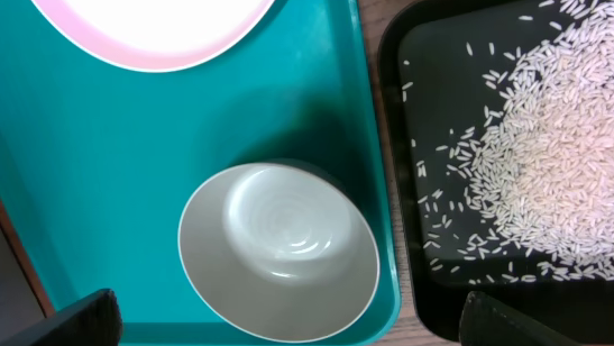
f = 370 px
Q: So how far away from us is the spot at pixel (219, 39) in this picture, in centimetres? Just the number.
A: 20.5
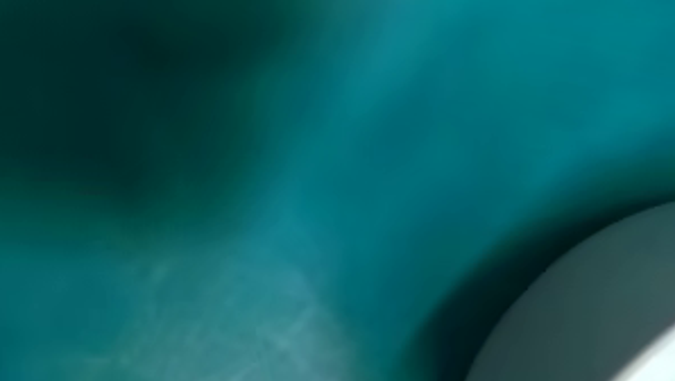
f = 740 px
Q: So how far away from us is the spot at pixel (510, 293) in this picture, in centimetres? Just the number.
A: 13.6
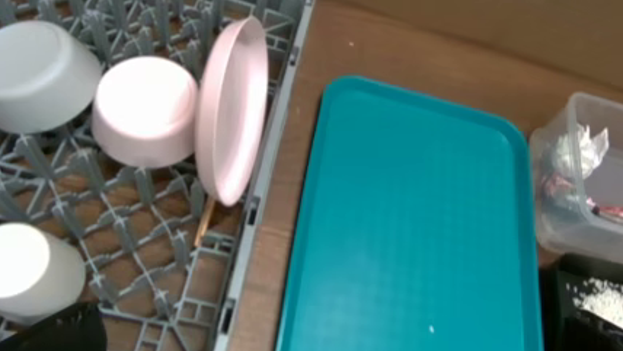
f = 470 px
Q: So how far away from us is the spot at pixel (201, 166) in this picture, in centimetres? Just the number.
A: 40.5
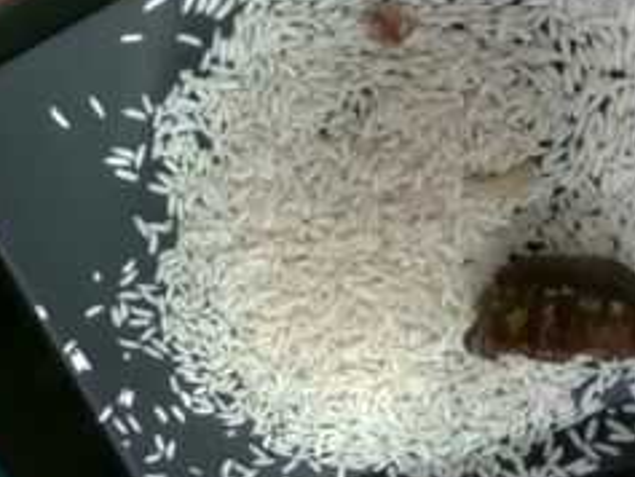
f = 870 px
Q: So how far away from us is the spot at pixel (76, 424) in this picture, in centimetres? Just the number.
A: 24.7
